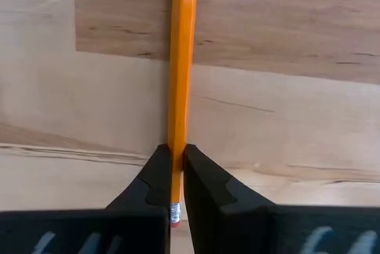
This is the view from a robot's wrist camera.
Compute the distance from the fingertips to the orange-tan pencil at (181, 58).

0.043 m

